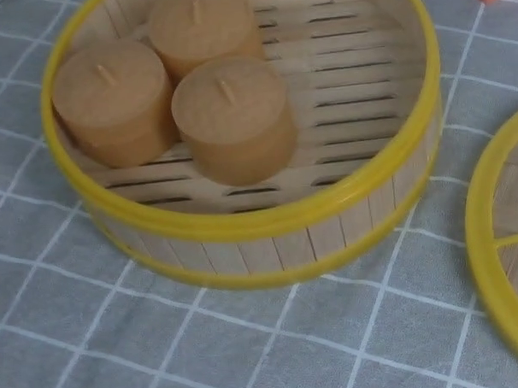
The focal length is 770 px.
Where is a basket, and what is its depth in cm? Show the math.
Location: (264, 235)
Opposite edges: (48, 142), (438, 77)
Span in pixels = √((438 - 48)² + (142 - 77)²) = 395 px
Physical span ≈ 21.3 cm
Distance from the camera = focal length × physical span / span in pixels = 770 × 21.3 / 395 = 41.5 cm
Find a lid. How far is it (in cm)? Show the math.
Location: (230, 102)
Opposite edges: (176, 123), (280, 77)
Span in pixels = √((280 - 176)² + (123 - 77)²) = 114 px
Physical span ≈ 6.2 cm
Distance from the camera = focal length × physical span / span in pixels = 770 × 6.2 / 114 = 41.9 cm
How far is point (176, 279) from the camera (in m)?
0.44
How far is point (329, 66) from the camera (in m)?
0.49
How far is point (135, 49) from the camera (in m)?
0.44
